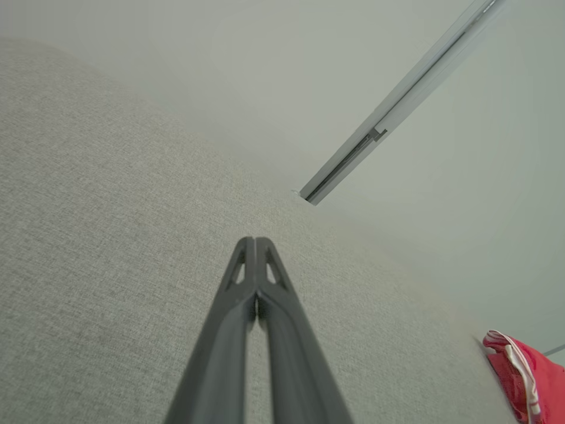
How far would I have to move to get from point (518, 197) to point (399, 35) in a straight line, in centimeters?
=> ~53.6 centimeters
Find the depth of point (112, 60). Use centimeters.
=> ~65.1 centimeters
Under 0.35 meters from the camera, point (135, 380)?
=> yep
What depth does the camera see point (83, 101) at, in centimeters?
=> ~29.5 centimeters
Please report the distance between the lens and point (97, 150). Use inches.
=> ~9.9 inches
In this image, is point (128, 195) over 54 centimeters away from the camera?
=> nope
